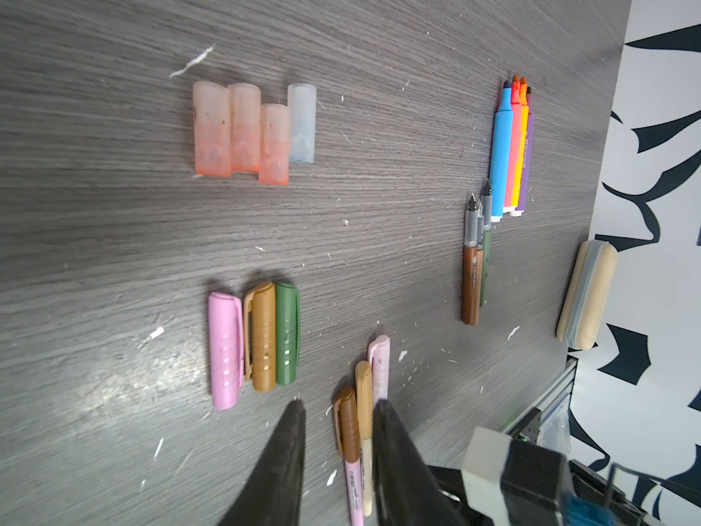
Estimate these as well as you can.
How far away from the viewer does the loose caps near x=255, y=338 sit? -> Somewhere near 6.3 inches.
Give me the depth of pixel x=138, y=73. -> I'd say 4.4 inches.
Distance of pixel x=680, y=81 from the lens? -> Pixel x=680, y=81 sits about 19.9 inches away.
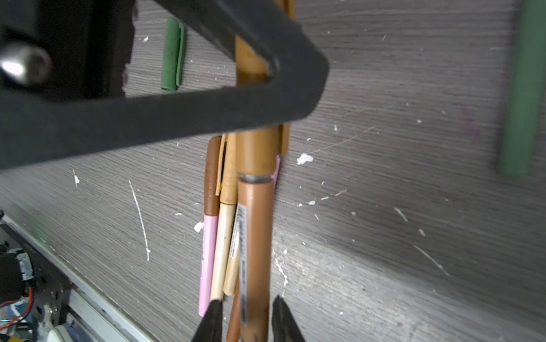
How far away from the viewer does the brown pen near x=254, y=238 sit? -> Somewhere near 3.2 inches.
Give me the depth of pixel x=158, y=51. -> I'd say 8.7 inches.
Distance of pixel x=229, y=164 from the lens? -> Pixel x=229, y=164 sits about 7.0 inches away.
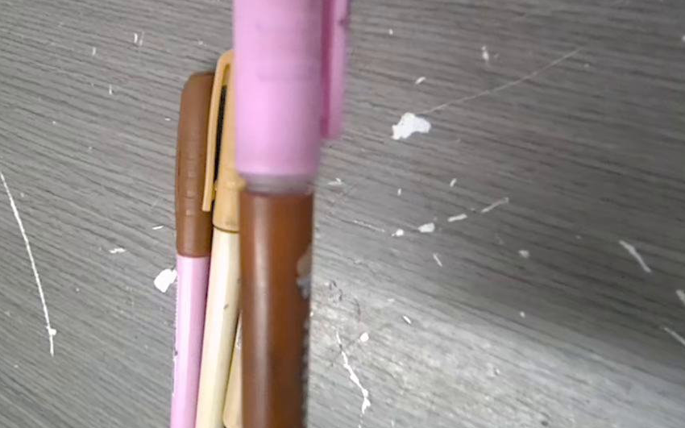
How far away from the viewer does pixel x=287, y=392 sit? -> Somewhere near 3.3 inches.
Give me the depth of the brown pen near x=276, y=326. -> I'd say 3.2 inches.
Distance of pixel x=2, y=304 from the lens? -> Pixel x=2, y=304 sits about 9.2 inches away.
